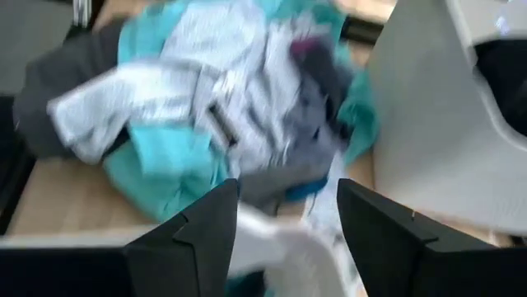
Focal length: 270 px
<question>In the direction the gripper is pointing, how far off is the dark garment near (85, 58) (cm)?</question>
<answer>23 centimeters from the fingertips.</answer>
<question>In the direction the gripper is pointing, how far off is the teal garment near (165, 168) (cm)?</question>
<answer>11 centimeters from the fingertips.</answer>
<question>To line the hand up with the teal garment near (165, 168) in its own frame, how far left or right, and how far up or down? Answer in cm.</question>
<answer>It's 10 centimeters to the left and 4 centimeters down.</answer>
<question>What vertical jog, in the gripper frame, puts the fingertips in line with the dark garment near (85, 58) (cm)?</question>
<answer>Shift 5 centimeters up.</answer>
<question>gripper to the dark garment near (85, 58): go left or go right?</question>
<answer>Looks like left.</answer>
